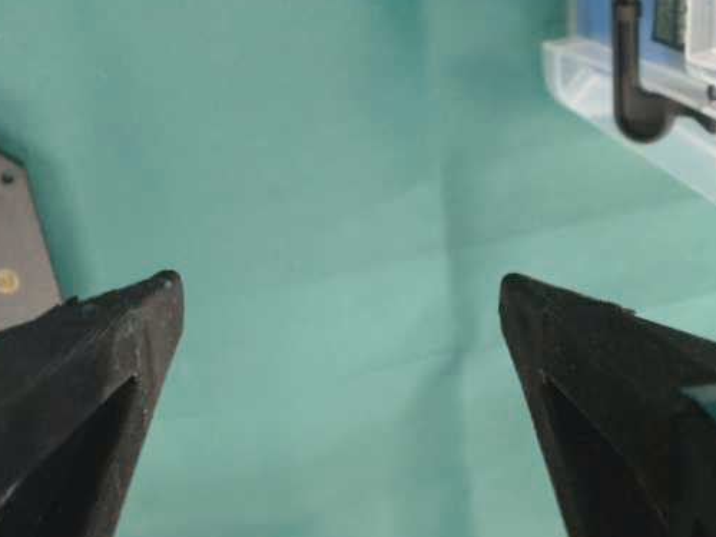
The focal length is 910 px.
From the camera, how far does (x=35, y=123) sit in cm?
38.3

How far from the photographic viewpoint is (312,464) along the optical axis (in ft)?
1.59

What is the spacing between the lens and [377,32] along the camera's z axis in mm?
401

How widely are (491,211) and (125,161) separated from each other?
0.580 ft

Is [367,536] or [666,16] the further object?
[367,536]

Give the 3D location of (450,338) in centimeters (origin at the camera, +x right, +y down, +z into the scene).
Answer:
(4.8, 3.6, 47.3)

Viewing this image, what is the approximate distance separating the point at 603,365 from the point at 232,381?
35.7cm

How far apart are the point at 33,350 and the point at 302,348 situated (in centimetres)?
34.1

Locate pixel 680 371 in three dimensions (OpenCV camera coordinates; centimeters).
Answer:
(3.7, 1.2, 10.7)

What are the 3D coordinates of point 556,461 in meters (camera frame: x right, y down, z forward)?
(0.030, 0.029, 0.137)

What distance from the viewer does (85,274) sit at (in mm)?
415

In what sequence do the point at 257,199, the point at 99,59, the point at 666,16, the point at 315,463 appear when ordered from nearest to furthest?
1. the point at 666,16
2. the point at 99,59
3. the point at 257,199
4. the point at 315,463

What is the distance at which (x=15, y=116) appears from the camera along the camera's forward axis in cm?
38.0

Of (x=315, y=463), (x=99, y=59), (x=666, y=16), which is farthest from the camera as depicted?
(x=315, y=463)

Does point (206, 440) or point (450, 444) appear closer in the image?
point (206, 440)

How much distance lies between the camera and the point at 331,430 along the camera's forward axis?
1.573ft

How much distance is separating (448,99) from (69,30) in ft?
0.56

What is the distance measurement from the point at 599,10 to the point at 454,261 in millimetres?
137

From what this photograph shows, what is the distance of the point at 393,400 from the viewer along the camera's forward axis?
48.0 cm

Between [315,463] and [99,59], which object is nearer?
[99,59]

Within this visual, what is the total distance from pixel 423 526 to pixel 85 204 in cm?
26.3

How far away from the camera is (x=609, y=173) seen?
1.497 ft

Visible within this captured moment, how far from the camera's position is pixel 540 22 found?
16.40 inches
